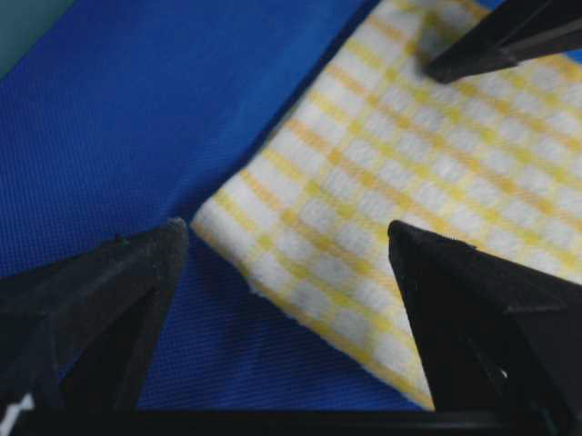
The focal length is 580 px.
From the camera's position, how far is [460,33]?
0.727 ft

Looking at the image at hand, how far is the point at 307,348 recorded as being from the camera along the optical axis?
0.589 ft

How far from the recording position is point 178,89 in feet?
0.691

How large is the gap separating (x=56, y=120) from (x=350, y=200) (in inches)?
4.22

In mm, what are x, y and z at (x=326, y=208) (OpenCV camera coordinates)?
(16, -2, 195)

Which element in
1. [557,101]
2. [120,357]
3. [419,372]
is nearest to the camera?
[120,357]

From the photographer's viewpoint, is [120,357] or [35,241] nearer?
[120,357]

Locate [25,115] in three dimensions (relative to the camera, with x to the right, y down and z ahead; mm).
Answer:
(-90, -35, 205)

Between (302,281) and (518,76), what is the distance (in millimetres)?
113

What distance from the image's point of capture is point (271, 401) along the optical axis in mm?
173

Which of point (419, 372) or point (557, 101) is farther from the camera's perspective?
point (557, 101)

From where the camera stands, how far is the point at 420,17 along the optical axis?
0.223 m

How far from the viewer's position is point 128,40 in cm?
21.8

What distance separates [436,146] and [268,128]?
2.35 inches

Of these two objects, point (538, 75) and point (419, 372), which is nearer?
point (419, 372)

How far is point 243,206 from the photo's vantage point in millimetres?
189

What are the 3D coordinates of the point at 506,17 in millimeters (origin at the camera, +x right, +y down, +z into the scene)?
(73, -64, 187)

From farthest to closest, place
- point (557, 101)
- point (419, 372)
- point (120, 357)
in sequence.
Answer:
1. point (557, 101)
2. point (419, 372)
3. point (120, 357)

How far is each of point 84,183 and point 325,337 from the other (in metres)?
0.096

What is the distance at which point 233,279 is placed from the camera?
187 mm

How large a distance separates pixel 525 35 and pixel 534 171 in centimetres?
4.7

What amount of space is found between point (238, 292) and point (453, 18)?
135 millimetres

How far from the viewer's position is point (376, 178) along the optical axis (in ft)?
0.654
